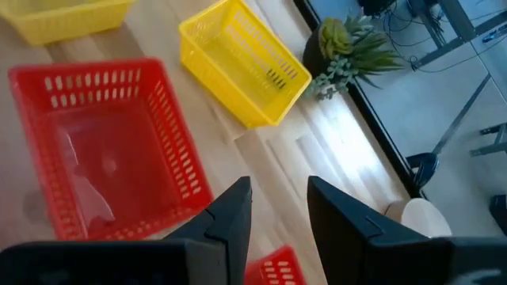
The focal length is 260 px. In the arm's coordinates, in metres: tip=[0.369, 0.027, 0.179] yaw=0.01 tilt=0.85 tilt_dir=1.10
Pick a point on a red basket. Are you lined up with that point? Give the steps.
Red basket: pixel (122, 177)
Going straight down, the gripper lands at: (181, 219)
Gap right in the picture ≈ -0.063 m
Gap up in the picture ≈ 0.037 m
Picture right, in the arm's axes = (cos(yaw), sin(yaw)) = (cos(0.01), sin(0.01)) = (1.000, 0.010)
Picture up, in the arm's axes = (-sin(yaw), cos(yaw)) = (-0.010, 1.000)
Move = gap right × picture right + gap up × picture up = -0.063 × (1.000, 0.010) + 0.037 × (-0.010, 1.000) = (-0.063, 0.036) m
Target = tip + move = (0.369, 0.027) + (-0.063, 0.036) = (0.306, 0.063) m
Distance to move = √((-0.063)² + 0.036²) = 0.073 m
Lined up (within 0.02 m)? 0.073 ≥ 0.02, so no
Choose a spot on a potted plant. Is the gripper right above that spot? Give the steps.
Potted plant: pixel (344, 55)
Going straight down, the gripper lands at: (181, 219)
Gap right in the picture ≈ 0.209 m
Gap up in the picture ≈ 0.247 m
Picture right, in the arm's axes = (cos(yaw), sin(yaw)) = (cos(0.01), sin(0.01)) = (1.000, 0.010)
Picture up, in the arm's axes = (-sin(yaw), cos(yaw)) = (-0.010, 1.000)
Move = gap right × picture right + gap up × picture up = 0.209 × (1.000, 0.010) + 0.247 × (-0.010, 1.000) = (0.207, 0.249) m
Target = tip + move = (0.369, 0.027) + (0.207, 0.249) = (0.576, 0.276) m
Distance to move = √(0.207² + 0.249²) = 0.324 m
Lined up (within 0.02 m)? 0.324 ≥ 0.02, so no
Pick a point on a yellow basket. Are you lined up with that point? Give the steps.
Yellow basket: pixel (236, 58)
Going straight down, the gripper lands at: (181, 219)
Gap right in the picture ≈ 0.057 m
Gap up in the picture ≈ 0.230 m
Picture right, in the arm's axes = (cos(yaw), sin(yaw)) = (cos(0.01), sin(0.01)) = (1.000, 0.010)
Picture up, in the arm's axes = (-sin(yaw), cos(yaw)) = (-0.010, 1.000)
Move = gap right × picture right + gap up × picture up = 0.057 × (1.000, 0.010) + 0.230 × (-0.010, 1.000) = (0.055, 0.231) m
Target = tip + move = (0.369, 0.027) + (0.055, 0.231) = (0.424, 0.258) m
Distance to move = √(0.055² + 0.231²) = 0.237 m
Lined up (within 0.02 m)? 0.237 ≥ 0.02, so no
